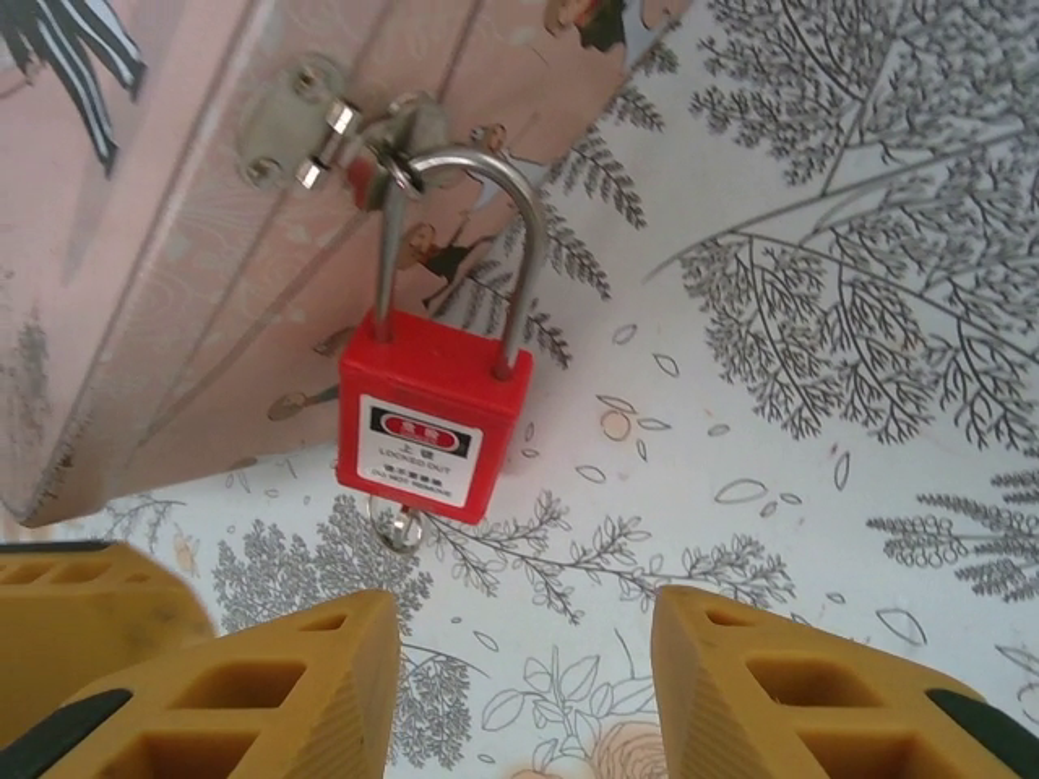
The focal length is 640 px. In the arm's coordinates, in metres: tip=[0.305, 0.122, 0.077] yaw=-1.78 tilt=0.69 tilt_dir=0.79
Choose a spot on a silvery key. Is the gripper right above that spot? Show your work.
Silvery key: pixel (395, 523)
Spot straight below the gripper: (685, 512)
Gap right in the picture ≈ -0.092 m
Gap up in the picture ≈ -0.019 m
Picture right, in the arm's axes = (cos(yaw), sin(yaw)) = (cos(-1.78), sin(-1.78)) = (-0.208, -0.978)
Picture up, in the arm's axes = (-sin(yaw), cos(yaw)) = (0.978, -0.208)
Move = gap right · picture right + gap up · picture up = -0.092 · (-0.208, -0.978) + (-0.019) · (0.978, -0.208) = (0.001, 0.094) m
New position = tip + move = (0.305, 0.122) + (0.001, 0.094) = (0.306, 0.216) m
Length of the move = √(0.001² + 0.094²) = 0.094 m
Lined up (within 0.02 m)? 0.094 ≥ 0.02, so no
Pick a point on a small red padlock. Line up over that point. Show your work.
Small red padlock: pixel (431, 416)
Spot straight below the gripper: (685, 512)
Gap right in the picture ≈ -0.041 m
Gap up in the picture ≈ 0.024 m
Picture right, in the arm's axes = (cos(yaw), sin(yaw)) = (cos(-1.78), sin(-1.78)) = (-0.208, -0.978)
Picture up, in the arm's axes = (-sin(yaw), cos(yaw)) = (0.978, -0.208)
Move = gap right · picture right + gap up · picture up = -0.041 · (-0.208, -0.978) + 0.024 · (0.978, -0.208) = (0.032, 0.035) m
New position = tip + move = (0.305, 0.122) + (0.032, 0.035) = (0.337, 0.157) m
Length of the move = √(0.032² + 0.035²) = 0.047 m
Lined up before moving (within 0.02 m)? 0.047 ≥ 0.02, so no
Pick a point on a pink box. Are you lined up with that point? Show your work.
Pink box: pixel (146, 275)
Spot straight below the gripper: (685, 512)
Gap right in the picture ≈ -0.062 m
Gap up in the picture ≈ 0.052 m
Picture right, in the arm's axes = (cos(yaw), sin(yaw)) = (cos(-1.78), sin(-1.78)) = (-0.208, -0.978)
Picture up, in the arm's axes = (-sin(yaw), cos(yaw)) = (0.978, -0.208)
Move = gap right · picture right + gap up · picture up = -0.062 · (-0.208, -0.978) + 0.052 · (0.978, -0.208) = (0.064, 0.050) m
New position = tip + move = (0.305, 0.122) + (0.064, 0.050) = (0.369, 0.172) m
Length of the move = √(0.064² + 0.050²) = 0.081 m
Lined up (within 0.02 m)? 0.081 ≥ 0.02, so no
